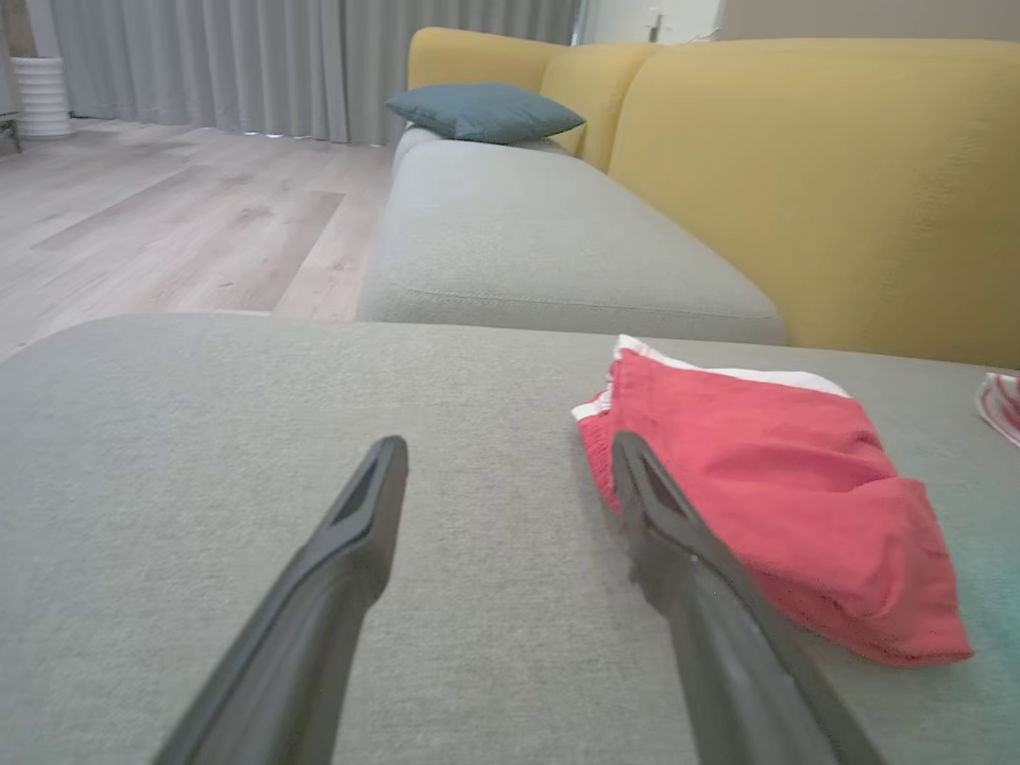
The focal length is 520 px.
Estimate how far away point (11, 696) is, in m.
0.163
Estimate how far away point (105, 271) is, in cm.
129.0
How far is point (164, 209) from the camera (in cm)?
174.8
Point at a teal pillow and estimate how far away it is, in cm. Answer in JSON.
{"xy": [479, 108], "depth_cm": 152.4}
